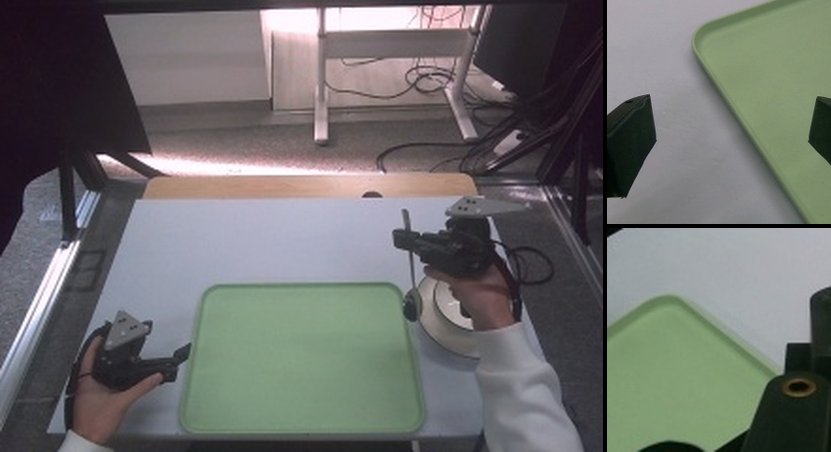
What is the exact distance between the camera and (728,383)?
36.4 centimetres

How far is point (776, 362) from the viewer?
0.363 m

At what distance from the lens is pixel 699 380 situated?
1.242 ft

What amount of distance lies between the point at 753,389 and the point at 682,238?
275 mm

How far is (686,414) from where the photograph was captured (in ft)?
1.181

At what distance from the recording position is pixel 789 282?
16.79 inches

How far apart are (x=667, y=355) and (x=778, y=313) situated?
0.112 m

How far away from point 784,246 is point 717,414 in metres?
0.221

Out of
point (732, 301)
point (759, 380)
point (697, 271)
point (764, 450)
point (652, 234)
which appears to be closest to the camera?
point (764, 450)

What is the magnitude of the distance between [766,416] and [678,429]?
11.63 inches

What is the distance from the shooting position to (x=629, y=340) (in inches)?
17.68

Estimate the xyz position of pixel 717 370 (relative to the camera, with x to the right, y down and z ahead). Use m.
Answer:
(0.000, 0.027, 0.379)

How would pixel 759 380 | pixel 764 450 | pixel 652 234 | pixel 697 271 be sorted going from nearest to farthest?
1. pixel 764 450
2. pixel 759 380
3. pixel 697 271
4. pixel 652 234

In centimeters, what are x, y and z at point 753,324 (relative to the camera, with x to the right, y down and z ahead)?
(3.4, -1.5, 40.4)

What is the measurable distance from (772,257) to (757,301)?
70 mm

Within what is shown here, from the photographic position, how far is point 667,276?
50.5 cm

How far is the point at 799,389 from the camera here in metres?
0.074

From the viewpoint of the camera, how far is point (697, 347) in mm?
407

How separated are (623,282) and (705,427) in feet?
0.820

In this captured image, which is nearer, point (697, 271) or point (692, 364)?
point (692, 364)

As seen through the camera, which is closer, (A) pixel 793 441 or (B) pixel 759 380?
(A) pixel 793 441

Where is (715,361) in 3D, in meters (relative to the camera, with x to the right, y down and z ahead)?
(-0.002, 0.019, 0.386)

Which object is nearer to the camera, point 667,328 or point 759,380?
point 759,380
